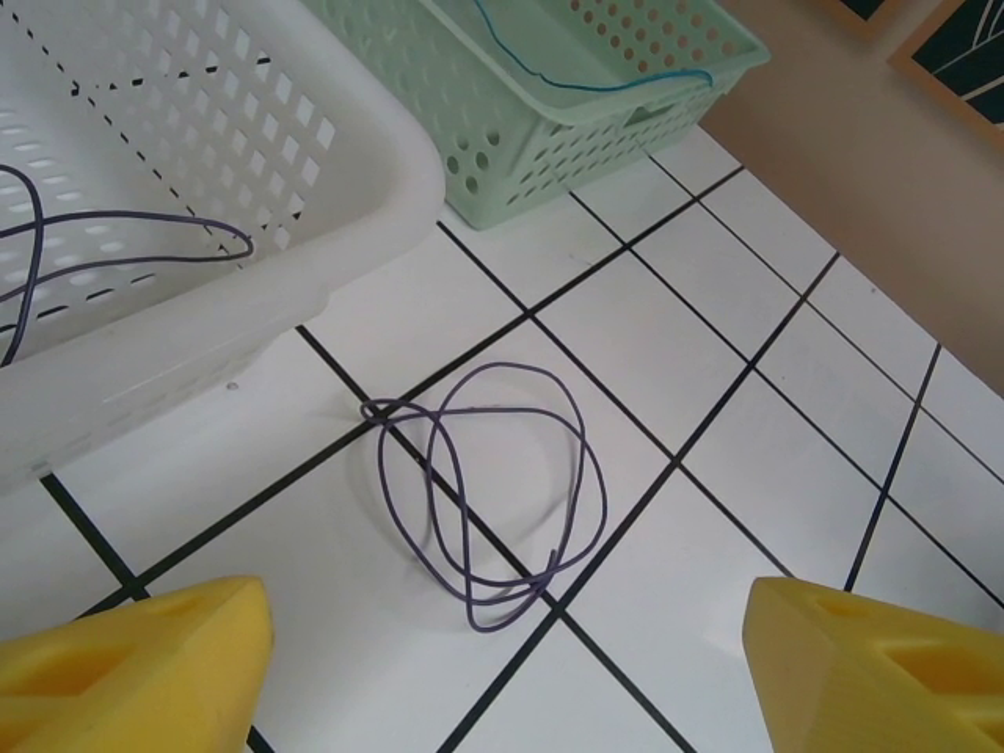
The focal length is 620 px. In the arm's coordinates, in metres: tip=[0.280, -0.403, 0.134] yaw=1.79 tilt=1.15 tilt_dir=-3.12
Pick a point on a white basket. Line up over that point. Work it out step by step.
White basket: pixel (228, 110)
Where the gripper would land: (340, 720)
Error right in the image ≈ -0.080 m
Error up in the image ≈ 0.170 m
Image right, in the arm's axes = (cos(yaw), sin(yaw)) = (cos(1.79), sin(1.79)) = (-0.217, 0.976)
Image up, in the arm's axes = (-sin(yaw), cos(yaw)) = (-0.976, -0.217)
Move = error right × image right + error up × image up = -0.080 × (-0.217, 0.976) + 0.170 × (-0.976, -0.217) = (-0.149, -0.115) m
Target = tip + move = (0.280, -0.403) + (-0.149, -0.115) = (0.131, -0.518) m
Length of the move = √((-0.149)² + (-0.115)²) = 0.188 m
Already lined up (within 0.02 m)? 0.188 ≥ 0.02, so no
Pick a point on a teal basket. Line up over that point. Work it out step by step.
Teal basket: pixel (521, 140)
Where the gripper would land: (340, 720)
Error right in the image ≈ 0.030 m
Error up in the image ≈ 0.217 m
Image right, in the arm's axes = (cos(yaw), sin(yaw)) = (cos(1.79), sin(1.79)) = (-0.217, 0.976)
Image up, in the arm's axes = (-sin(yaw), cos(yaw)) = (-0.976, -0.217)
Move = error right × image right + error up × image up = 0.030 × (-0.217, 0.976) + 0.217 × (-0.976, -0.217) = (-0.218, -0.018) m
Target = tip + move = (0.280, -0.403) + (-0.218, -0.018) = (0.062, -0.421) m
Length of the move = √((-0.218)² + (-0.018)²) = 0.219 m
Already lined up (within 0.02 m)? 0.219 ≥ 0.02, so no
